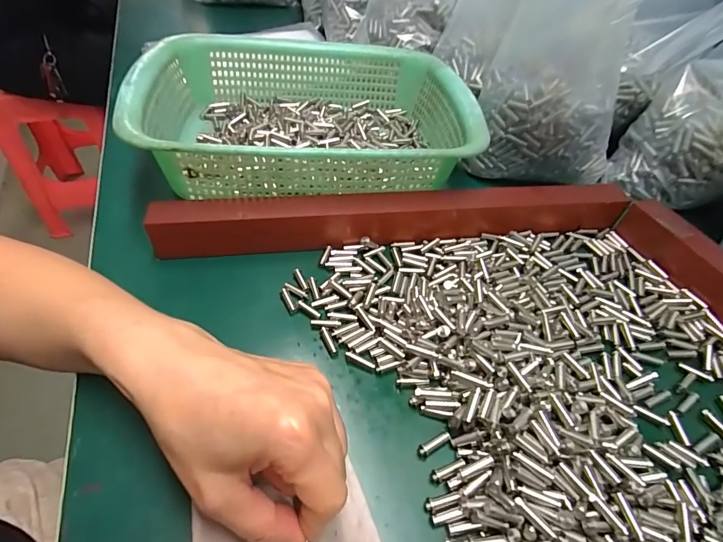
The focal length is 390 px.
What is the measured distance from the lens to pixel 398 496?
21.2cm

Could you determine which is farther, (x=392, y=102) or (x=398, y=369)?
(x=392, y=102)

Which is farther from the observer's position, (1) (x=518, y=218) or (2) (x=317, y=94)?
(2) (x=317, y=94)

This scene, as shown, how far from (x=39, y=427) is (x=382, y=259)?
1.737 feet

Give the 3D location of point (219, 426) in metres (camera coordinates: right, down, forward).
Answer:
(-0.059, 0.064, 0.162)

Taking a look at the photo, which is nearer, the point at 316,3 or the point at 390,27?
the point at 390,27

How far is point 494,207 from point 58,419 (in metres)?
0.612

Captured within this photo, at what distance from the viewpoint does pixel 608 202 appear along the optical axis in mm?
345

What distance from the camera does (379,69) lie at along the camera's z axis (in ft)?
1.466

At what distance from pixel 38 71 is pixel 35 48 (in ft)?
0.166

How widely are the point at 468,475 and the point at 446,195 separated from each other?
0.690 ft

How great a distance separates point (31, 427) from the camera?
0.514 meters

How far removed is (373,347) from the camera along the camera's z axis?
26.5cm

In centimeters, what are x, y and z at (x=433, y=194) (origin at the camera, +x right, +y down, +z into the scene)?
(6.1, -6.4, 33.0)

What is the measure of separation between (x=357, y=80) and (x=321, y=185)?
19.7cm

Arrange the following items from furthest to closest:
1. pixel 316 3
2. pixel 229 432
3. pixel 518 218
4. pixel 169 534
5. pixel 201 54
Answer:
1. pixel 316 3
2. pixel 201 54
3. pixel 518 218
4. pixel 169 534
5. pixel 229 432

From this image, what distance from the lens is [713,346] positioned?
28.2cm

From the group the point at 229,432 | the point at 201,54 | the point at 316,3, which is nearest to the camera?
the point at 229,432

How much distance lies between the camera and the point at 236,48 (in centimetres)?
42.0

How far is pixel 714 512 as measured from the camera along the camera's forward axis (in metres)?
0.208

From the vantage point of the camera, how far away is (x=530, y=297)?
292 millimetres

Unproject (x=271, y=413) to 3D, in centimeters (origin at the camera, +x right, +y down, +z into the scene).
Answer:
(-3.7, 5.9, 16.2)

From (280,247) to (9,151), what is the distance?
4.486 ft
